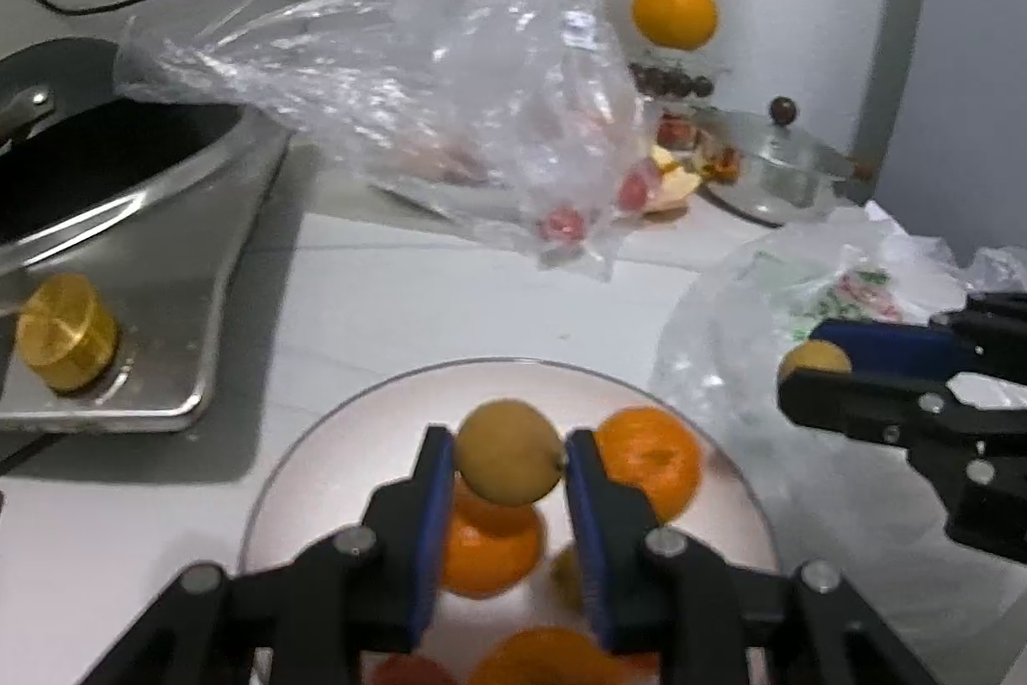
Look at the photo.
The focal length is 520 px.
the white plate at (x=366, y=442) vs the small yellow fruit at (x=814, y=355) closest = the small yellow fruit
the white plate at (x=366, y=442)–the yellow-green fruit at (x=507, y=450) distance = 96 mm
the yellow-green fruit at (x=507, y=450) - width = 25 mm
